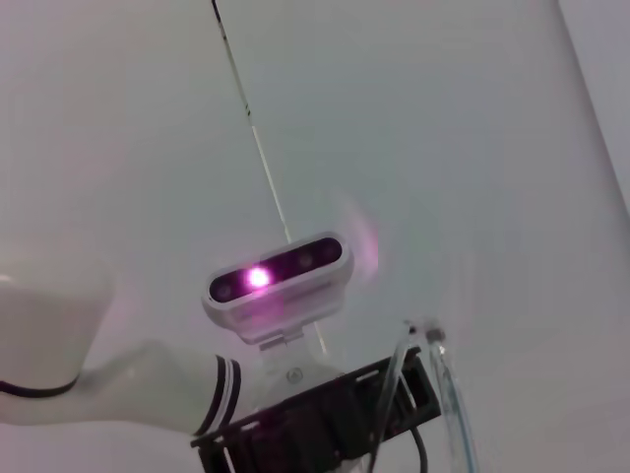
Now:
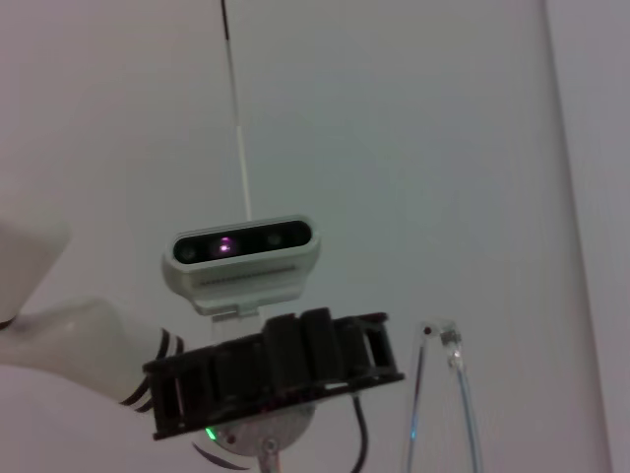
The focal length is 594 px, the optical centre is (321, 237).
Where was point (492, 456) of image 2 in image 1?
[569, 409]
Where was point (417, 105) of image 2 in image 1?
[429, 81]
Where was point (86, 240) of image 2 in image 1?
[142, 276]
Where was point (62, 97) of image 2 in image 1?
[94, 148]
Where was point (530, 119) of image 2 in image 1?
[545, 69]
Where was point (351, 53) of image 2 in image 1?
[354, 45]
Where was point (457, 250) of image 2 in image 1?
[496, 215]
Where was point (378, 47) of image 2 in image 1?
[379, 33]
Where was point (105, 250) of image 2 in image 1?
[162, 282]
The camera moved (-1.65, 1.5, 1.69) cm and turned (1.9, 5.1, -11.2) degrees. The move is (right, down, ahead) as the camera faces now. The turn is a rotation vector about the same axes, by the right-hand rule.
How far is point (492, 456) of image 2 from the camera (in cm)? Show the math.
Same point in image 1: (569, 409)
Lens distortion: small
Corrected for the turn = (569, 409) rotated by (-1.9, -5.1, 11.2) degrees = (473, 464)
Parallax in x = 473 - 492 = -19 px
Pixels from centre = 473 - 321 = 152 px
Depth = (focal length * move right - pixels from centre * move ahead) / parallax = (594 * (-1.65) - 152 * 1.69) / (-19) = (-980.1 - 256.88) / (-19) = -1236.98 / (-19) = 65.1 cm
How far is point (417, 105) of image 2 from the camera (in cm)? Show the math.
Same point in image 1: (429, 81)
Lens distortion: small
Corrected for the turn = (429, 81) rotated by (-1.9, -5.1, 11.2) degrees = (400, 122)
Parallax in x = 400 - 417 = -17 px
Pixels from centre = 400 - 321 = 79 px
Depth = (focal length * move right - pixels from centre * move ahead) / parallax = (594 * (-1.65) - 79 * 1.69) / (-17) = (-980.1 - 133.51) / (-17) = -1113.61 / (-17) = 65.5 cm
